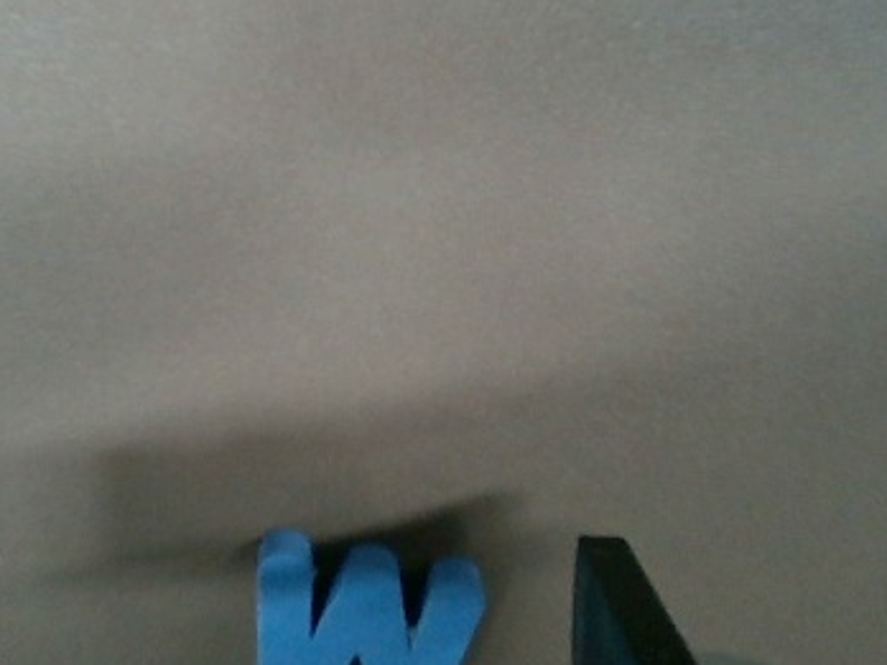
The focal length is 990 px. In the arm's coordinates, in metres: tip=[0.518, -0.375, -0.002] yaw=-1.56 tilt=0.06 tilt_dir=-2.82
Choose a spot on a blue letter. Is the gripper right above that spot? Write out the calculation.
Blue letter: pixel (409, 663)
Going straight down, the gripper lands at: (285, 583)
Error right in the image ~ 0.021 m
Error up in the image ~ -0.014 m
Image right, in the arm's axes = (cos(yaw), sin(yaw)) = (cos(-1.56), sin(-1.56)) = (0.011, -1.000)
Image up, in the arm's axes = (-sin(yaw), cos(yaw)) = (1.000, 0.011)
Move = error right * image right + error up * image up = 0.021 * (0.011, -1.000) + (-0.014) * (1.000, 0.011) = (-0.014, -0.021) m
New position = tip + move = (0.518, -0.375) + (-0.014, -0.021) = (0.504, -0.396) m
Length of the move = sqrt((-0.014)**2 + (-0.021)**2) = 0.025 m
Lined up (within 0.02 m)? 0.025 >= 0.02, so no
